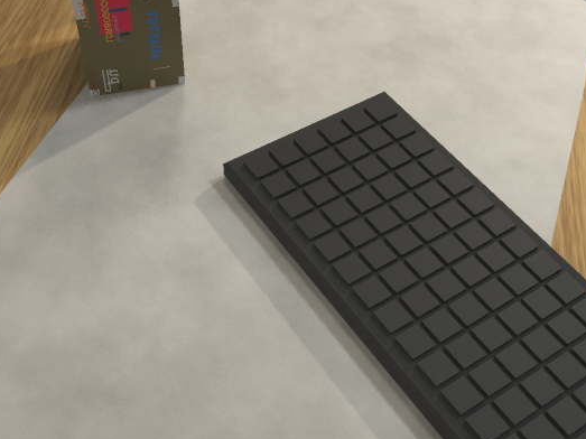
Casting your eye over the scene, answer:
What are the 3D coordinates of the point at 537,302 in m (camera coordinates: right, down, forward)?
(0.136, 0.046, 0.470)

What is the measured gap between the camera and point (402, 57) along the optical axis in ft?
2.056

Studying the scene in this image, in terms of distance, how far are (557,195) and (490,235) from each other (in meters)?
0.075

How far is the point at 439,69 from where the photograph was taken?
0.619 m

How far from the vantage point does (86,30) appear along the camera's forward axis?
1.783 feet

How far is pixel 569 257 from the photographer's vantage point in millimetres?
514

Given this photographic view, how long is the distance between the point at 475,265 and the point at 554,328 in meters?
0.056

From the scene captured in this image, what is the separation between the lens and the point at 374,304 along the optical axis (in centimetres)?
46.5

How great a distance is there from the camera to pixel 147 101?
0.586 metres

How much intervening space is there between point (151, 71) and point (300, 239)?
0.176 meters

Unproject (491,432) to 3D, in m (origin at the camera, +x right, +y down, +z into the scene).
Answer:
(0.098, 0.106, 0.419)

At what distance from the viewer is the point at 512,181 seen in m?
0.551

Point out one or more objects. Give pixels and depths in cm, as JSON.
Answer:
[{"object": "keyboard", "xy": [494, 325], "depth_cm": 45.9}]

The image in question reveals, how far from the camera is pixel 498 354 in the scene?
0.447m
